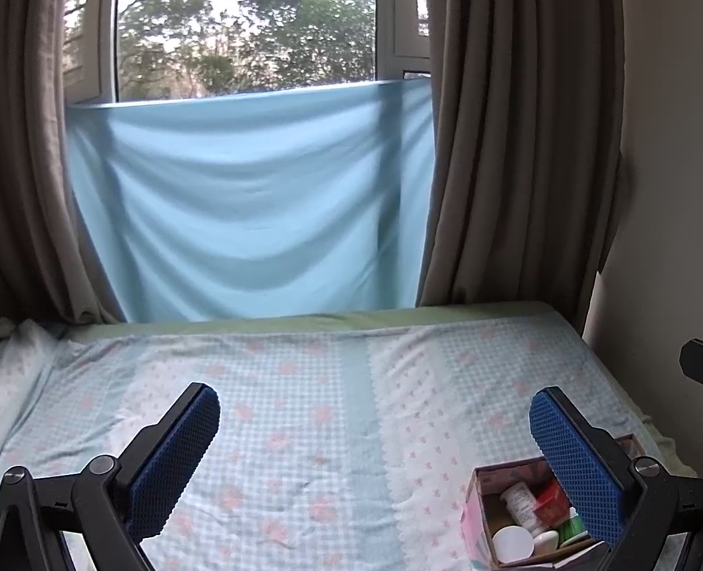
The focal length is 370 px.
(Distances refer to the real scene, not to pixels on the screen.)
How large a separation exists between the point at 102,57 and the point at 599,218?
5.321 feet

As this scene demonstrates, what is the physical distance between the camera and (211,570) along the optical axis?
0.419 metres

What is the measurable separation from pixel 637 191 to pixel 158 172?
1.414m

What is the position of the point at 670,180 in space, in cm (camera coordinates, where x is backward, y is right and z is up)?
(-63.2, 78.2, 26.0)

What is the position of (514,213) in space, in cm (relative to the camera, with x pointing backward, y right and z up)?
(-95.3, 45.6, 20.2)

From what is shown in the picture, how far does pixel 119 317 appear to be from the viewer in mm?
1194

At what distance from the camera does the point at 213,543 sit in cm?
46.5

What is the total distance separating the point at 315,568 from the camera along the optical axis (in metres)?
0.440

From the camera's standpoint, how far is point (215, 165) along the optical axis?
3.372 feet

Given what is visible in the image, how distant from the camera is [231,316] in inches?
49.62

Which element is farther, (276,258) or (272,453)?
(276,258)

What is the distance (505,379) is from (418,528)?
406 millimetres

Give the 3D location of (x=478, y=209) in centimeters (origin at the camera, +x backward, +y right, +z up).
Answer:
(-92.8, 33.5, 20.4)

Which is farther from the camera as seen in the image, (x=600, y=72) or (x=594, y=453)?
(x=600, y=72)

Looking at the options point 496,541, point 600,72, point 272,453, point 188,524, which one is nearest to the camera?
point 496,541

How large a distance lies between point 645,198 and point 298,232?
3.390 feet

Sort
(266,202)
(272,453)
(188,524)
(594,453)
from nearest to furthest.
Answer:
(594,453)
(188,524)
(272,453)
(266,202)

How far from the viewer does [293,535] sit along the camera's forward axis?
0.492 metres

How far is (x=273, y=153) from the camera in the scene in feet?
3.371

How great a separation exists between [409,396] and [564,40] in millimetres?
1000

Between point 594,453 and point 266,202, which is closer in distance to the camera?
point 594,453

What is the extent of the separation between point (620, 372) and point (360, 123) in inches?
42.82

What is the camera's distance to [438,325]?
949 millimetres
